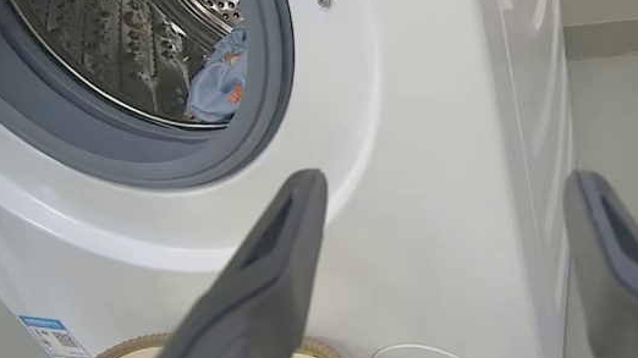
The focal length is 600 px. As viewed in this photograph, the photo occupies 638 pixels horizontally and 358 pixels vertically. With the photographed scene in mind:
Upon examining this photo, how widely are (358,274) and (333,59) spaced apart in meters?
0.181

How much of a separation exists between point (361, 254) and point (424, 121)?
14.0 centimetres

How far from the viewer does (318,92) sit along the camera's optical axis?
1.333 ft

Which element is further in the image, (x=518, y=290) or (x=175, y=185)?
(x=175, y=185)

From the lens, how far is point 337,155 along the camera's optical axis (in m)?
0.431

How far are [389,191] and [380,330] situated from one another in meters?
0.157

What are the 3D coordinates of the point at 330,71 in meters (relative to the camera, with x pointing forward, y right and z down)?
(0.391, 0.007, -0.070)

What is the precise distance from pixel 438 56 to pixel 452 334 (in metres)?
0.252

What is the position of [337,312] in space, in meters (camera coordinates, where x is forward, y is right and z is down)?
(0.520, 0.018, 0.109)

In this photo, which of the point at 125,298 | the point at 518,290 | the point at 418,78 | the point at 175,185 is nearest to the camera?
the point at 418,78

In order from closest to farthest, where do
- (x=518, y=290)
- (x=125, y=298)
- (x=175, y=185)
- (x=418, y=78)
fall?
1. (x=418, y=78)
2. (x=518, y=290)
3. (x=175, y=185)
4. (x=125, y=298)

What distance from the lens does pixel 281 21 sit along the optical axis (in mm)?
381

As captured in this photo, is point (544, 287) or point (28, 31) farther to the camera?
point (28, 31)

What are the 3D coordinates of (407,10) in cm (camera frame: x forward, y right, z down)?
(32.3, 4.9, -9.4)

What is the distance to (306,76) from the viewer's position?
40.2cm

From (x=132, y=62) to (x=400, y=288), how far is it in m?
0.429

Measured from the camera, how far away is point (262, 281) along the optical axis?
77 millimetres

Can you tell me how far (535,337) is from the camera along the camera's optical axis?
461 millimetres

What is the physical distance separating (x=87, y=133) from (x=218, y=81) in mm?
119

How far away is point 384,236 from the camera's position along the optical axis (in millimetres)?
445

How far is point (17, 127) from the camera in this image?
0.548 m

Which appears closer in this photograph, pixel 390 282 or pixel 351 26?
pixel 351 26

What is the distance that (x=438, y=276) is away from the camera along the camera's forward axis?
0.453 m
